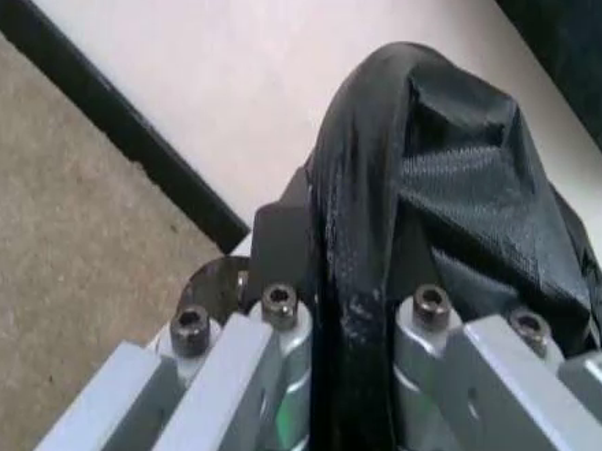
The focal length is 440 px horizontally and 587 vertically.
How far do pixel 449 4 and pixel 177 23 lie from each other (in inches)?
11.73

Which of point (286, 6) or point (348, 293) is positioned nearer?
point (348, 293)

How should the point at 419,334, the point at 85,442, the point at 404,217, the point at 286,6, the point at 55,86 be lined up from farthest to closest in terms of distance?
the point at 55,86
the point at 286,6
the point at 404,217
the point at 419,334
the point at 85,442

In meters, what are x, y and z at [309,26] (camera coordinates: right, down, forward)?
(0.010, -0.163, 0.476)

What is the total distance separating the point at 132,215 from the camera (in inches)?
21.32

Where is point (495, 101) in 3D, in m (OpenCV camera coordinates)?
(0.062, -0.030, 0.140)

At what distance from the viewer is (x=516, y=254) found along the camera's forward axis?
5.04 inches

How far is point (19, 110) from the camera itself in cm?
49.2

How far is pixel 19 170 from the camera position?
46.3 centimetres

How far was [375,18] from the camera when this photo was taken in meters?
0.461

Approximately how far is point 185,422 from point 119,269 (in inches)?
18.72

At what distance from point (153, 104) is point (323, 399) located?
0.505 m

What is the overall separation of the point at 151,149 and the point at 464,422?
1.784 ft

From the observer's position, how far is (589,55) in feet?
1.328

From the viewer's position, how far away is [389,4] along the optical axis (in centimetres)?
45.3

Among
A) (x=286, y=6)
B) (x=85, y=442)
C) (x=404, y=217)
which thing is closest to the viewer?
(x=85, y=442)

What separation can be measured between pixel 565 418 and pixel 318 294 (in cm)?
5.0

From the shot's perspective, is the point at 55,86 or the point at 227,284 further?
the point at 55,86

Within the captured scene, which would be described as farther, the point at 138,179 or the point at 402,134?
the point at 138,179

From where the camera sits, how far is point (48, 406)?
39.1 centimetres

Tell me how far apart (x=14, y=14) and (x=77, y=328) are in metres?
0.302

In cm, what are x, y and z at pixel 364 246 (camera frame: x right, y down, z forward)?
(1.5, 0.3, 10.2)

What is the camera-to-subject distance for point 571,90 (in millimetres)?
422
